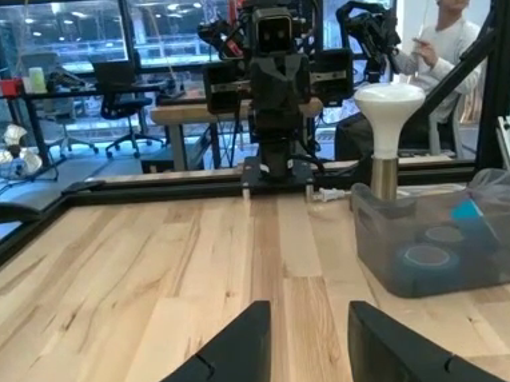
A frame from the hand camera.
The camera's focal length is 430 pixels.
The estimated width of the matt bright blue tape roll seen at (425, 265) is 2.6 inches.
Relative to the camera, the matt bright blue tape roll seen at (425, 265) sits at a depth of 16.2 inches.
